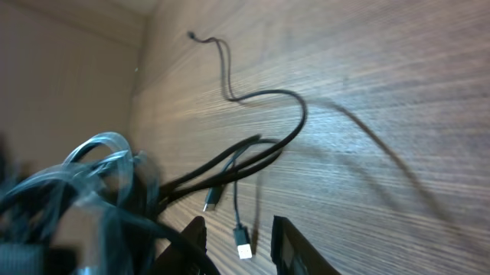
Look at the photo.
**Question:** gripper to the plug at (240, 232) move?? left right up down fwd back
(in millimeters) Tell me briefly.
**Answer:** 2 mm left, 119 mm down and 114 mm forward.

